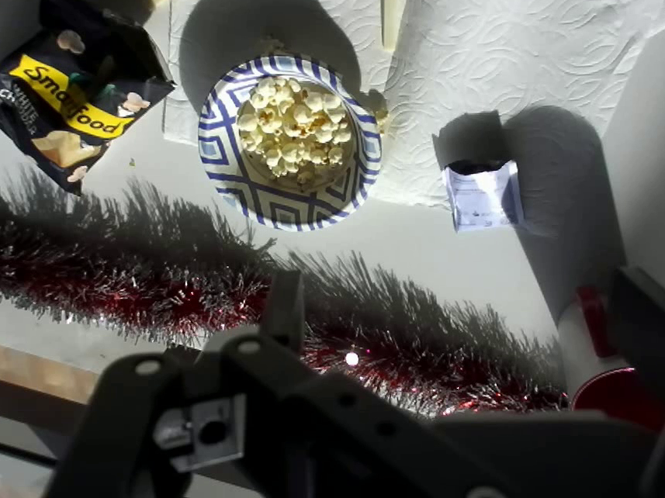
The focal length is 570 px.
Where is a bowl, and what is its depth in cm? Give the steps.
Pixel: (289, 208)
Endpoints: (226, 74), (348, 215)
Apparent size = √((348 − 226)² + (215 − 74)²) = 186 px
True size ≈ 14.8 cm
Distance = focal length × true size ÷ apparent size = 570 × 14.8 ÷ 186 = 45.4 cm
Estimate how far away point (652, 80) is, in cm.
43.0
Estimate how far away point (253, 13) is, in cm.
45.4
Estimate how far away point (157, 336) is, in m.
0.558
